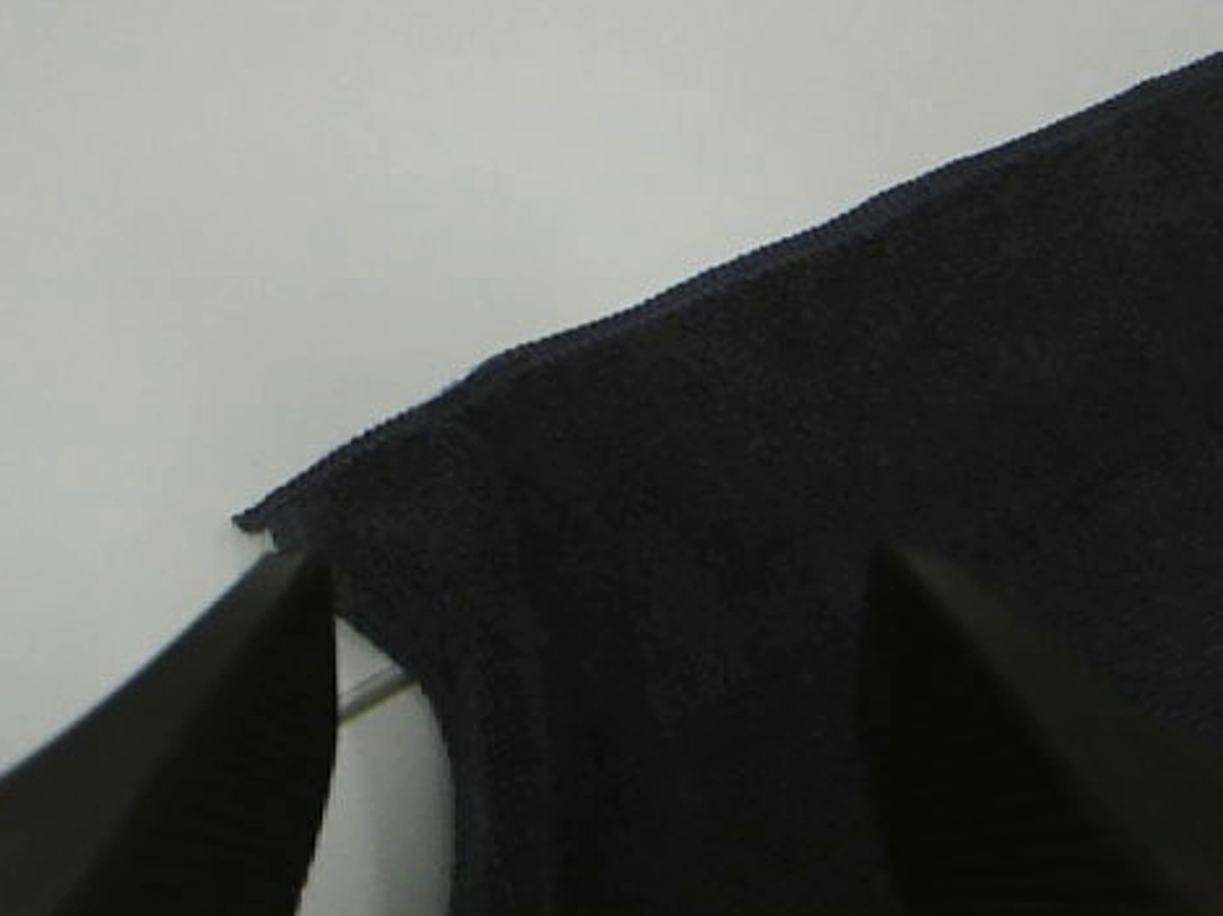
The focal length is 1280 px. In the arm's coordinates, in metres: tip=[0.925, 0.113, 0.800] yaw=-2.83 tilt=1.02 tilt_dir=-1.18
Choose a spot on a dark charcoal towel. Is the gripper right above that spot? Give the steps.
Dark charcoal towel: at (1109, 363)
Where the gripper would land: (650, 846)
Error right in the picture ≈ 0.078 m
Error up in the picture ≈ 0.074 m
Picture right, in the arm's axes = (cos(yaw), sin(yaw)) = (cos(-2.83), sin(-2.83)) = (-0.952, -0.307)
Picture up, in the arm's axes = (-sin(yaw), cos(yaw)) = (0.307, -0.952)
Move = error right · picture right + error up · picture up = 0.078 · (-0.952, -0.307) + 0.074 · (0.307, -0.952) = (-0.052, -0.094) m
Target = tip + move = (0.925, 0.113) + (-0.052, -0.094) = (0.873, 0.019) m
Length of the move = √((-0.052)² + (-0.094)²) = 0.107 m
Lined up (within 0.02 m)? 0.107 ≥ 0.02, so no
